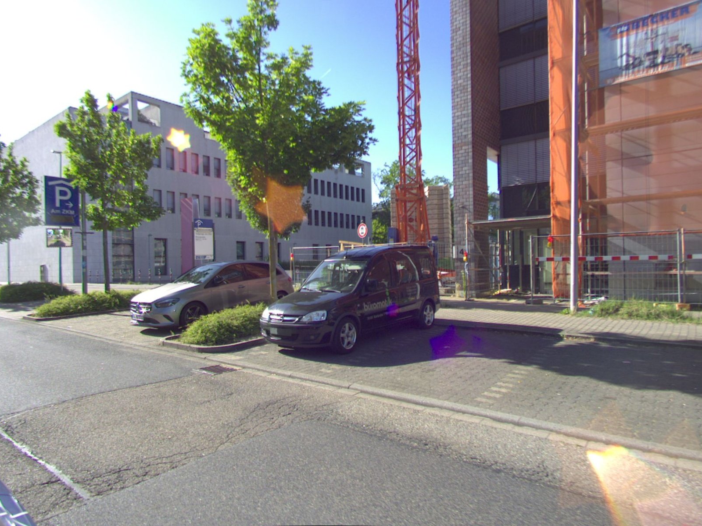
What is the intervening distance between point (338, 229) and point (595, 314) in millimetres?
59291

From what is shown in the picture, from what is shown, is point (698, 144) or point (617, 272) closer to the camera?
point (698, 144)

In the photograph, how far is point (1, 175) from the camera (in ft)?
73.0

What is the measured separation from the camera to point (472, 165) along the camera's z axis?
15.9 metres

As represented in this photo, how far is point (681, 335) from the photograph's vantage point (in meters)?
7.58

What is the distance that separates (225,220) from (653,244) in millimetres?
45341

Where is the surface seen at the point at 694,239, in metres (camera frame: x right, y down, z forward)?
(9.21, -0.61, 12.23)

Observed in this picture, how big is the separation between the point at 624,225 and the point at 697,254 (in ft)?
7.41

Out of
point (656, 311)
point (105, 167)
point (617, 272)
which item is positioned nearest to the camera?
point (656, 311)

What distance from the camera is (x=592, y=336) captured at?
776cm

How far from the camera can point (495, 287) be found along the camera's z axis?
1695cm

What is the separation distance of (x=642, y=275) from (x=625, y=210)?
188cm

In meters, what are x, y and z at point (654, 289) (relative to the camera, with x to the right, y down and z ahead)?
(8.52, 0.71, 12.75)

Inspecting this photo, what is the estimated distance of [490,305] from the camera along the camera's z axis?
13.2m

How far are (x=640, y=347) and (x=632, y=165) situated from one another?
8.03 meters

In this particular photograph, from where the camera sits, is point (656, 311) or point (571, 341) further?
point (656, 311)

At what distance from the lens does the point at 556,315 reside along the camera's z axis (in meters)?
10.4

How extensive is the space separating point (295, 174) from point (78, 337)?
240 inches

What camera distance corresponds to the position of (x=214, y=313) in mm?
10281

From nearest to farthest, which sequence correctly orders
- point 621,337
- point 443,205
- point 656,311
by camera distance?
point 621,337 → point 656,311 → point 443,205

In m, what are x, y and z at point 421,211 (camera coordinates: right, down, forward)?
(3.17, -2.27, 19.91)

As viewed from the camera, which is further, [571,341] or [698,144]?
[698,144]

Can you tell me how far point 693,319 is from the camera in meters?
9.18
